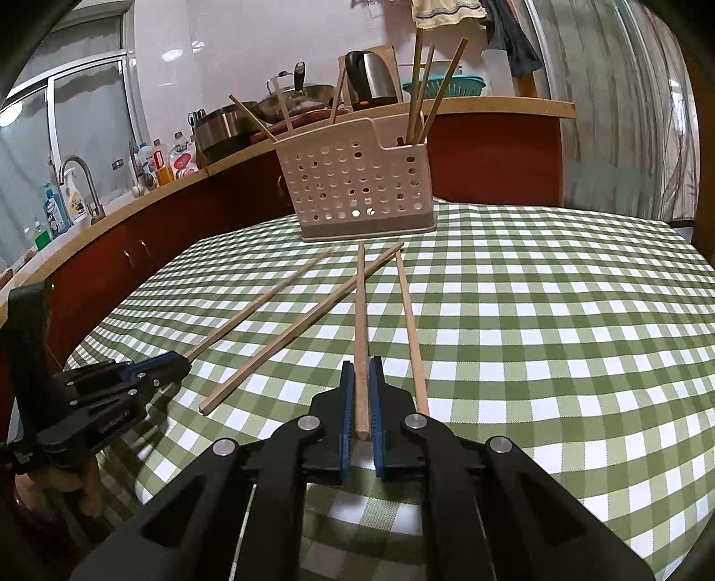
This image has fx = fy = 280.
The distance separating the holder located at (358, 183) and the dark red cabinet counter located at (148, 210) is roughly 74.1cm.
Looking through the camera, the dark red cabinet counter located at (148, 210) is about 62.2cm away.
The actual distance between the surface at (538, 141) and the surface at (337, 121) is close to 48.4cm.
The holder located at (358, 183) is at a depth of 29.5cm.
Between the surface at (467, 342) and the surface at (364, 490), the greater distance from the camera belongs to the surface at (467, 342).
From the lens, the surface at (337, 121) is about 56.9cm away.
